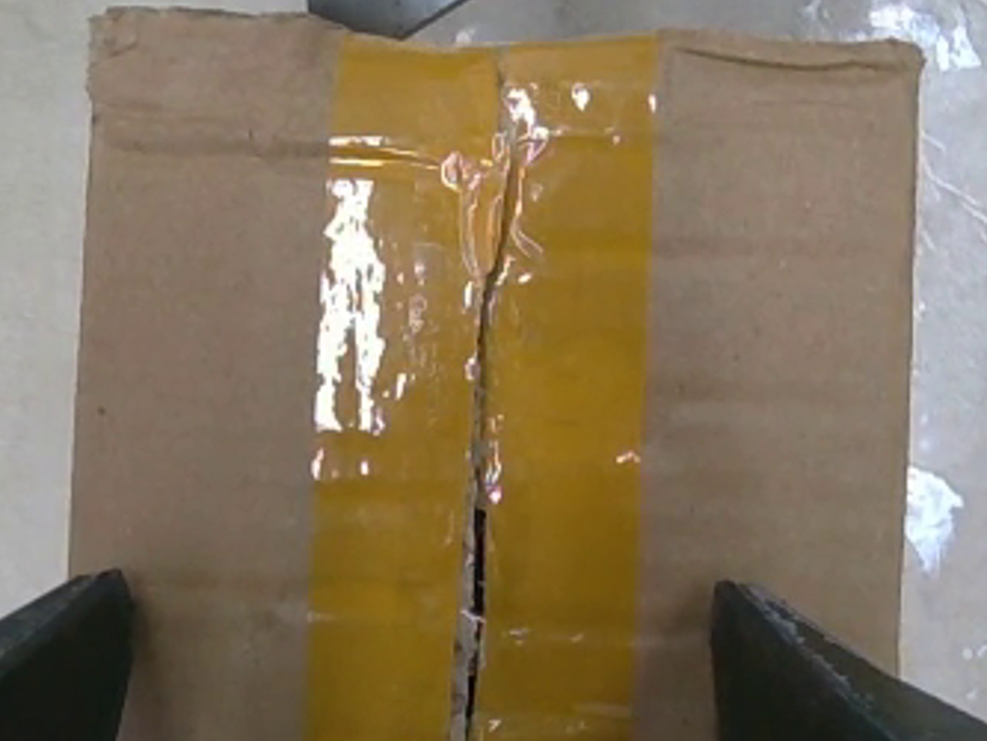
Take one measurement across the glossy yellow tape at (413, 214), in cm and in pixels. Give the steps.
Physical span ≈ 1.9 cm
Opposite edges: (313, 578), (461, 586)
Apparent span = √((461 − 313)² + (586 − 578)²) = 148 px
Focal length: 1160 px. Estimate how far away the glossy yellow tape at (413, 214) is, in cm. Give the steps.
Distance = focal length × physical span / apparent span = 1160 × 1.9 / 148 = 14.9 cm
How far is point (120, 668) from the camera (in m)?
0.14
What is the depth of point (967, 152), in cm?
28.3
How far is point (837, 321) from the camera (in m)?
0.15
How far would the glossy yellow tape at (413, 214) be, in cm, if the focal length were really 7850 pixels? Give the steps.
Distance = focal length × physical span / apparent span = 7850 × 1.9 / 148 = 100.8 cm
